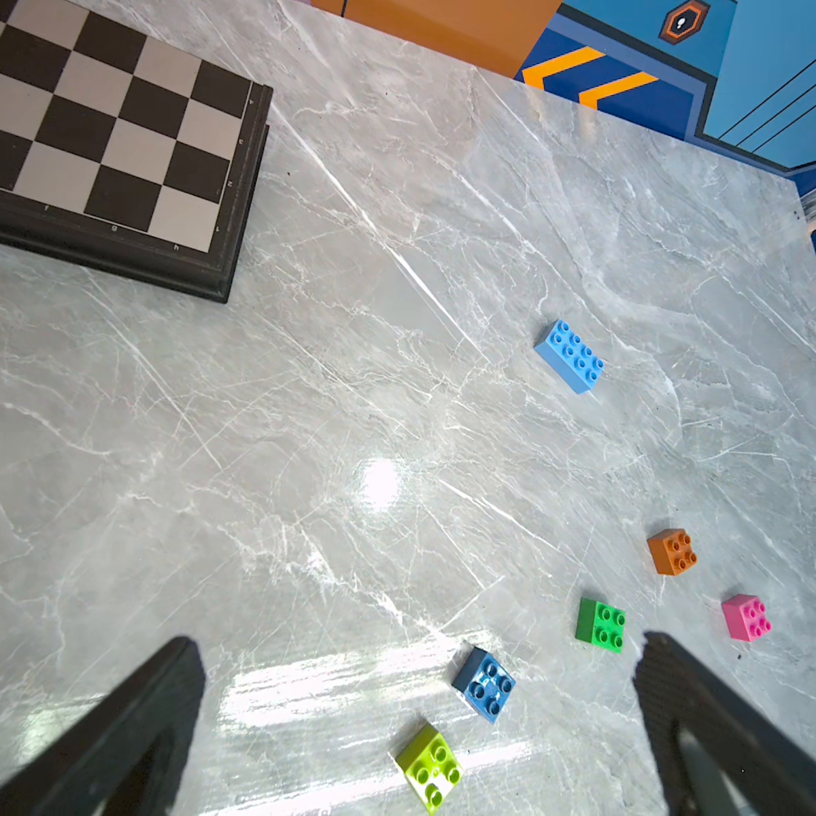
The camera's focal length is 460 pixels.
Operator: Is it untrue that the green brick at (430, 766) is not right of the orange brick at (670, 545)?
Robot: no
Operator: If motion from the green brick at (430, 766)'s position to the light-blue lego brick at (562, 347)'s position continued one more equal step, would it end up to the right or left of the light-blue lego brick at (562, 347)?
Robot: right
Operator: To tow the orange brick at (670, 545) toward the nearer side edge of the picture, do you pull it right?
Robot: yes
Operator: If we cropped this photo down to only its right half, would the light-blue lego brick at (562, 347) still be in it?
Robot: yes
